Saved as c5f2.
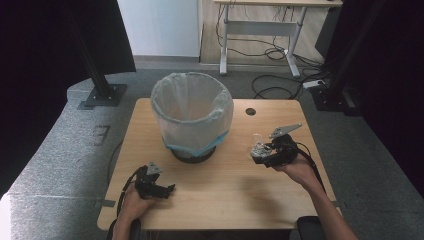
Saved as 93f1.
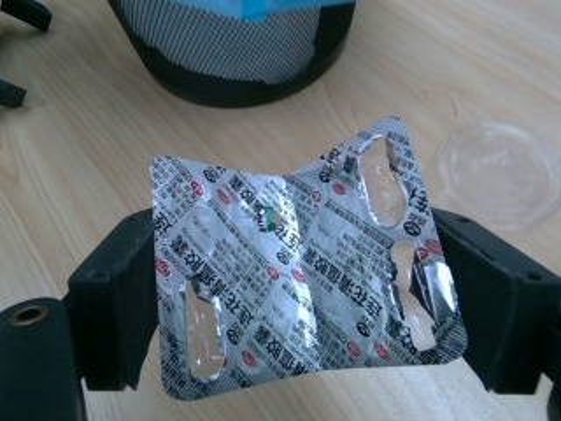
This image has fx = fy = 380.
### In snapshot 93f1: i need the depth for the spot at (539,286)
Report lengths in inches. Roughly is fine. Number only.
3

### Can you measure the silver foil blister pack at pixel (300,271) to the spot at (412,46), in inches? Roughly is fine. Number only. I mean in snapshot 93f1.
12

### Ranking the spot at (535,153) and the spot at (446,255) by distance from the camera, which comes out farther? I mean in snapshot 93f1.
spot at (535,153)

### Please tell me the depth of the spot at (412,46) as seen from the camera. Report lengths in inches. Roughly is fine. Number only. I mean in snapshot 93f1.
13

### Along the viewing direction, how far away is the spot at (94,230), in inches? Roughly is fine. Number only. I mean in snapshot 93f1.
10

